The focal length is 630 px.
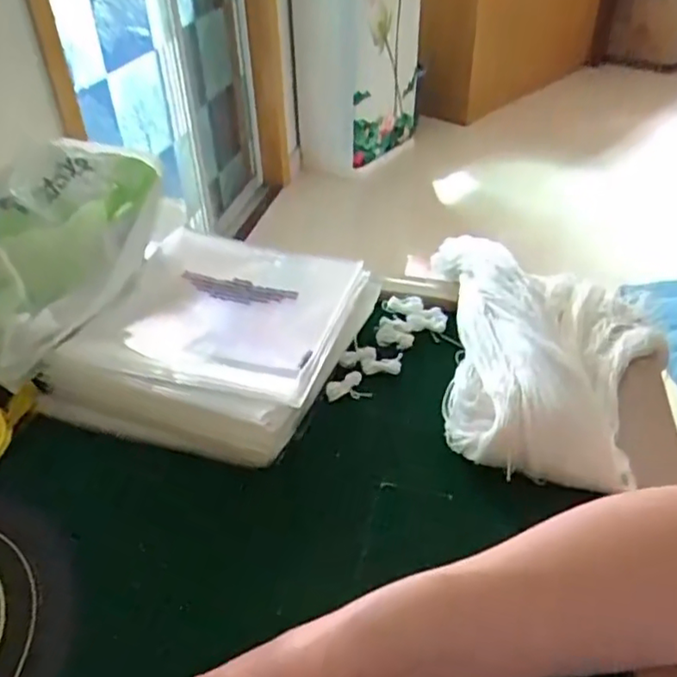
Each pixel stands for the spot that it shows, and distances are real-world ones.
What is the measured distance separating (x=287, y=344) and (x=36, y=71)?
1024 mm

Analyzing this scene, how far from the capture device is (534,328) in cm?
47.8

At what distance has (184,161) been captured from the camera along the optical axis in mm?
2274

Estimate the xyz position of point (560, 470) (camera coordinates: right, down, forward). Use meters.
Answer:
(0.153, 0.091, 0.432)

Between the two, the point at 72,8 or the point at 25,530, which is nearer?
the point at 25,530

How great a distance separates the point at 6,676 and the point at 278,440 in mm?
212

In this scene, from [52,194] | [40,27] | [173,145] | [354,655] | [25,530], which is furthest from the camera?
[173,145]

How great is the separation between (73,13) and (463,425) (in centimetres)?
155.3

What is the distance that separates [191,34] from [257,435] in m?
2.111

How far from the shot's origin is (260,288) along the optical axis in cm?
60.7

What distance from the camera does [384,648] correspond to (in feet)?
0.919

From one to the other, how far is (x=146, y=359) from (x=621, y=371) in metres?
0.385

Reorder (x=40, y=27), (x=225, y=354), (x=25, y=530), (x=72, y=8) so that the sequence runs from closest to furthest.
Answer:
(x=25, y=530), (x=225, y=354), (x=40, y=27), (x=72, y=8)

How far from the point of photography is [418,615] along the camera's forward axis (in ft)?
0.940

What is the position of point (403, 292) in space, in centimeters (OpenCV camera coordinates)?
(6.5, -4.6, 62.8)

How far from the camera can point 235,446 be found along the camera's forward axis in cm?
45.9

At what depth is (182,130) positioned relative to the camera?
7.345ft

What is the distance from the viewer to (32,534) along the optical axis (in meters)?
0.422

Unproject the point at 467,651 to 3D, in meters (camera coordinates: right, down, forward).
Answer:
(0.060, 0.146, 0.292)

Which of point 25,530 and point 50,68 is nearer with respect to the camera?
point 25,530

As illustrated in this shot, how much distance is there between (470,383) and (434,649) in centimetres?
23.1

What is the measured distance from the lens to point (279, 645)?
0.286 m

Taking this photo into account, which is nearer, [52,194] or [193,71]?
[52,194]
